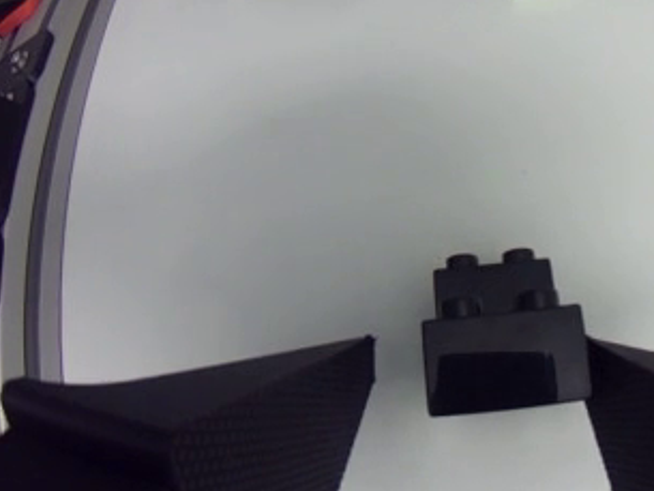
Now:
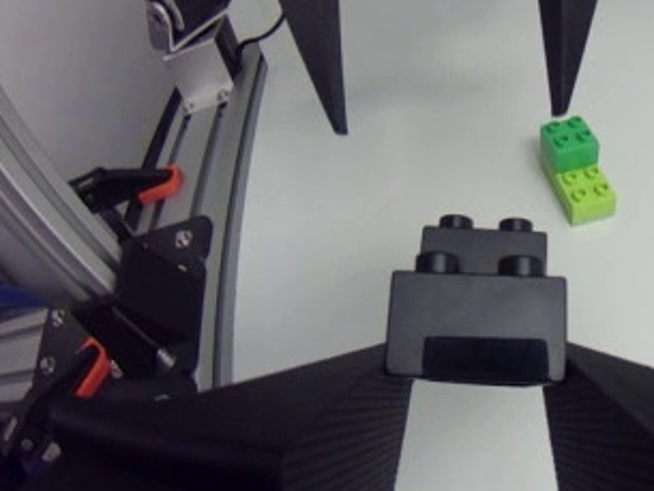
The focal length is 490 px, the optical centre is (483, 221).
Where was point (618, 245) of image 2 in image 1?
[578, 25]
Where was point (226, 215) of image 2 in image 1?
[77, 31]
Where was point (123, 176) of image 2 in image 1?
out of view
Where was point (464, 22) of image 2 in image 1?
out of view
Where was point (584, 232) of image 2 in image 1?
[530, 4]
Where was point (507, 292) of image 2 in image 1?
moved
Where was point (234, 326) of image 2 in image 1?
[75, 164]
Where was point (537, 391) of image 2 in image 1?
[441, 230]
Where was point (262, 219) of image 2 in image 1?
[124, 29]
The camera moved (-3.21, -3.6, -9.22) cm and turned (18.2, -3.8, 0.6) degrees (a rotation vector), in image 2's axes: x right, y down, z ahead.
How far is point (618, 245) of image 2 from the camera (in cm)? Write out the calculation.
Match in image 1: (578, 25)
Lens distortion: too large to triangulate
Depth by eye ≈ 30.7 cm
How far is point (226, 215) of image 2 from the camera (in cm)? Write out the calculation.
Match in image 1: (77, 31)
Lens distortion: too large to triangulate
Depth by eye ≈ 32.4 cm
